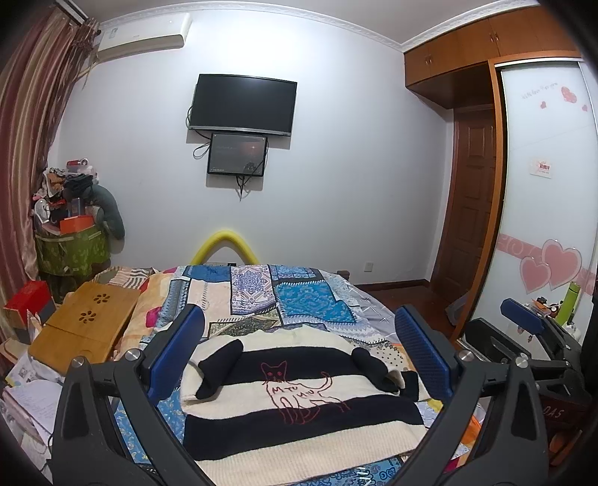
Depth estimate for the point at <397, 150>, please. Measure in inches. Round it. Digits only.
73
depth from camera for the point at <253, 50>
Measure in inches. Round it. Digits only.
51
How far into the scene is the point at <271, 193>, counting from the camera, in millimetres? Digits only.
1669
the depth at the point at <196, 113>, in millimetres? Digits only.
1300
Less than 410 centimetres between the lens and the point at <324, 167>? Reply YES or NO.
YES.
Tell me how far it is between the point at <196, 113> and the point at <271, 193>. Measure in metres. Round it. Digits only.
0.82
